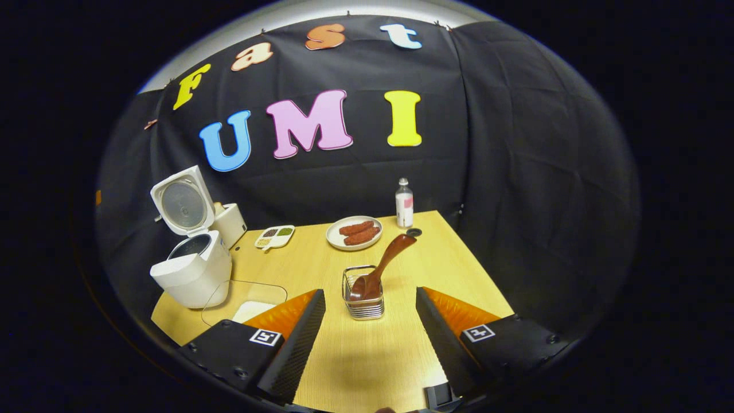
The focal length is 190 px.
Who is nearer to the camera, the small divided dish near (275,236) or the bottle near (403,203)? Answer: The bottle
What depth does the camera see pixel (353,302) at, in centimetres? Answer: 28.9 cm
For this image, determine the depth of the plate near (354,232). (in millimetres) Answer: 645 mm
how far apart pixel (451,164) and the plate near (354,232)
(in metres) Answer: 0.588 m
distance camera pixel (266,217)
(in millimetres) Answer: 853 mm
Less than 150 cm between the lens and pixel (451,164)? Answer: Yes
